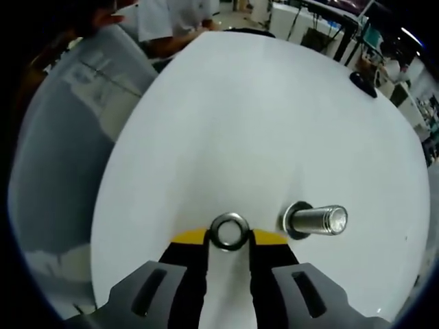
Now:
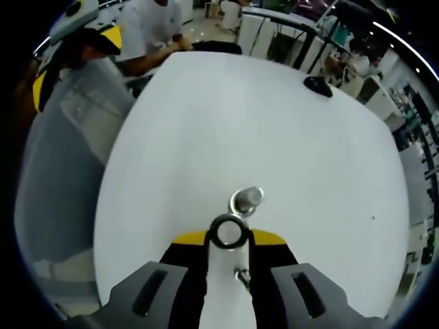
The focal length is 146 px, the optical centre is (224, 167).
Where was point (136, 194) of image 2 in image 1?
[144, 190]
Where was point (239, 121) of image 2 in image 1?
[285, 108]
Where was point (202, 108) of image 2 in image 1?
[240, 87]
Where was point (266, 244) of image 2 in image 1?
on the gripper
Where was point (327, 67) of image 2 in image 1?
[358, 69]
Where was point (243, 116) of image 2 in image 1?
[291, 102]
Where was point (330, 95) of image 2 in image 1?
[373, 96]
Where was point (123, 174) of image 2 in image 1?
[131, 162]
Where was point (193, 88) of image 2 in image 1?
[228, 66]
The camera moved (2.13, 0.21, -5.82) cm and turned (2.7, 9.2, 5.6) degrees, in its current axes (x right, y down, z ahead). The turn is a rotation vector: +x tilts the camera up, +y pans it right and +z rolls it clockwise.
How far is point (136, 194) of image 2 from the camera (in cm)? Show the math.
Match in image 1: (144, 190)
Lens distortion: too large to triangulate
Depth by eye ≈ 18.4 cm
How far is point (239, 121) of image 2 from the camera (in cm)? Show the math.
Match in image 1: (285, 108)
Lens distortion: too large to triangulate
Depth by eye ≈ 24.8 cm
